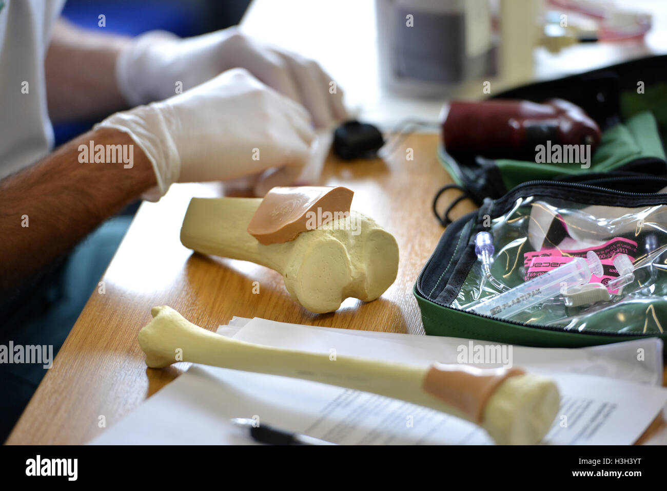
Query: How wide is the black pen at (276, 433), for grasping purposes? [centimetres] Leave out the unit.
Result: 1.1
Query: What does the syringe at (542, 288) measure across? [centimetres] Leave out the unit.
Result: 1.9
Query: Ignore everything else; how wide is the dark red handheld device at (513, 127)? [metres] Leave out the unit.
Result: 0.064
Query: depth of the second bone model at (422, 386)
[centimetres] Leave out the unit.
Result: 59.8
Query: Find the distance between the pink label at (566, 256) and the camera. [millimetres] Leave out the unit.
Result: 728
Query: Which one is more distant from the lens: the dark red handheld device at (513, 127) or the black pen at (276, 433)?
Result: dark red handheld device
